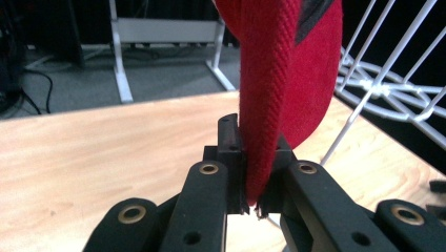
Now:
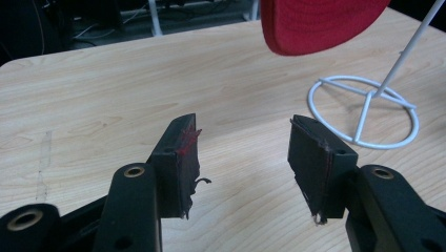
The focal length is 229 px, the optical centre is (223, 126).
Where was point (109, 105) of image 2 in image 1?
[60, 188]
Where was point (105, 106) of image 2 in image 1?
[56, 190]
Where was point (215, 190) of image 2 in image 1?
out of view
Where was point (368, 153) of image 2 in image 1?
hidden
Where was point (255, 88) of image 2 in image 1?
hidden
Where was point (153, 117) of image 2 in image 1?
[105, 203]
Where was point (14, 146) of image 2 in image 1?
out of view
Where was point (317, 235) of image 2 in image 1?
out of view
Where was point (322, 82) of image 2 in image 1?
hidden
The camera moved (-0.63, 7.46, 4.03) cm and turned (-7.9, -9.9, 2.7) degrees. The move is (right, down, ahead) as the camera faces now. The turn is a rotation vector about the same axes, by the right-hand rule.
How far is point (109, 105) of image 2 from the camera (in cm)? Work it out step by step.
In image 1: (60, 188)
Lens distortion: small
Corrected for the turn = (60, 188) rotated by (7.9, 9.9, -2.7) degrees = (119, 157)
Disparity in y = 157 − 105 = 52 px
Pixels from centre = 157 − 126 = 31 px
Depth = (focal length × move down − pixels from centre × move ahead) / disparity = (229 × 7.46 − 31 × 4.03) / 52 = (1708.34 − 124.93) / 52 = 1583.41 / 52 = 30.5 cm
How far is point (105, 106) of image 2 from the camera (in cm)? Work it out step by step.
In image 1: (56, 190)
Lens distortion: small
Corrected for the turn = (56, 190) rotated by (7.9, 9.9, -2.7) degrees = (116, 158)
Disparity in y = 158 − 106 = 52 px
Pixels from centre = 158 − 126 = 32 px
Depth = (focal length × move down − pixels from centre × move ahead) / disparity = (229 × 7.46 − 32 × 4.03) / 52 = (1708.34 − 128.96) / 52 = 1579.38 / 52 = 30.4 cm
